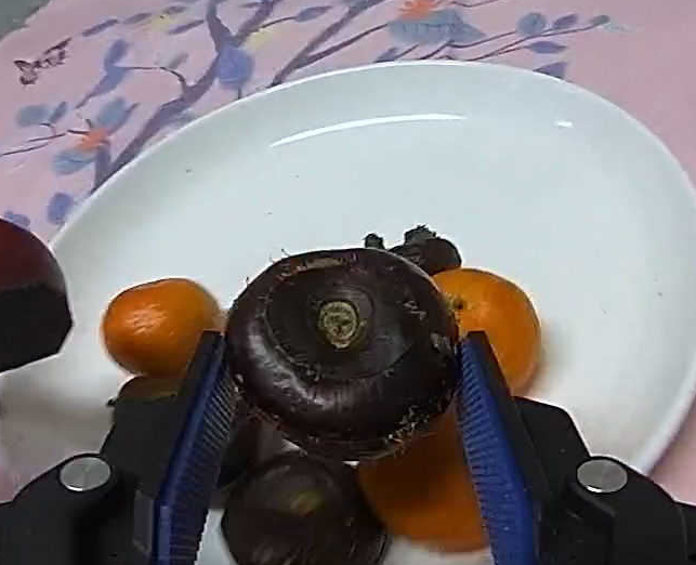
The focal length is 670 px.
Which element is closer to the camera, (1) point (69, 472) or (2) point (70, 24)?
(1) point (69, 472)

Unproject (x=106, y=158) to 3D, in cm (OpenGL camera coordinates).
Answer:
(-14.7, 7.2, -38.1)

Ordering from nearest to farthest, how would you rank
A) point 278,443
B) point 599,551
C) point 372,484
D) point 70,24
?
point 599,551 → point 372,484 → point 278,443 → point 70,24

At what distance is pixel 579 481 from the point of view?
81 millimetres

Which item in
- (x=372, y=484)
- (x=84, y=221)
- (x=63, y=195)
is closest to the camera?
(x=372, y=484)

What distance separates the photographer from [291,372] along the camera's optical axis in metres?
0.114

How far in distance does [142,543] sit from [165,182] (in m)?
0.250

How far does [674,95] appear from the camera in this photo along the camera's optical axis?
281mm

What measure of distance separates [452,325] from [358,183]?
17.8 centimetres

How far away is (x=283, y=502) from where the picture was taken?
0.542 ft

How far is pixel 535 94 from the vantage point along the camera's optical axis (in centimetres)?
26.7

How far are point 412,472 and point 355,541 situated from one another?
0.078ft

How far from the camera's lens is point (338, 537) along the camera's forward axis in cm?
15.6

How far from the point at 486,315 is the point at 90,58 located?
17.61 inches

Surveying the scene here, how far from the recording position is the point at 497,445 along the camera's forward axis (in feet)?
0.305

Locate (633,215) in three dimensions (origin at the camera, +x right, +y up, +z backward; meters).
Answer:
(0.100, 0.021, -0.218)

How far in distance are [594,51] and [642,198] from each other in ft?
0.471

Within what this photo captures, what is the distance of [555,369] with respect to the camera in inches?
7.93

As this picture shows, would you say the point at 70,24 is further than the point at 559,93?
Yes

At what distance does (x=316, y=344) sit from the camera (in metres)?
0.116

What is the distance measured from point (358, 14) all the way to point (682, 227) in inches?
11.45

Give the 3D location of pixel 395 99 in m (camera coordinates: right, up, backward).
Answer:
(0.022, 0.085, -0.302)

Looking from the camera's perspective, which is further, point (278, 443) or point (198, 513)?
point (278, 443)
